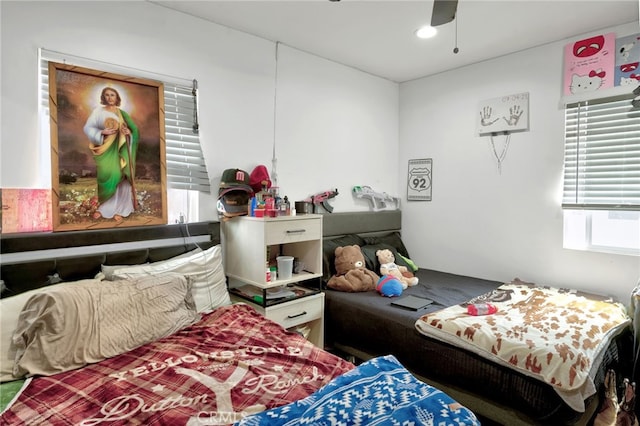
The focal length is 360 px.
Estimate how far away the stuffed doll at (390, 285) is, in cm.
271.1
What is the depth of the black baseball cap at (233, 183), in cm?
246.9
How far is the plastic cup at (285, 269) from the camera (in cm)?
247.5
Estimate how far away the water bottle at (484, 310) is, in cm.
226.4
